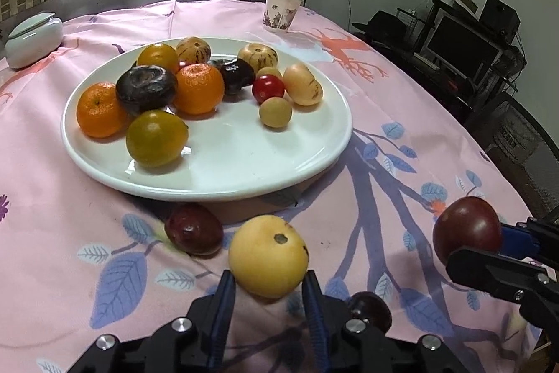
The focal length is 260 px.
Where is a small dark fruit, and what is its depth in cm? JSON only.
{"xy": [370, 309], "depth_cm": 12.2}
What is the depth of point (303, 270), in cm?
11.4
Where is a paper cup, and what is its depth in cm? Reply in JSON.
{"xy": [283, 11], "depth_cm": 37.2}
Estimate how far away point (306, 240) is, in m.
0.164
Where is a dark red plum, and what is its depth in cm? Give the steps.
Location: (193, 229)
Edges: (170, 213), (220, 248)
Size in pixels = √((220 - 170)² + (248 - 213)²) = 61 px
True size ≈ 3.3 cm
Depth = focal length × true size / size in pixels = 260 × 3.3 / 61 = 14.1 cm
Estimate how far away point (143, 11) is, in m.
0.408
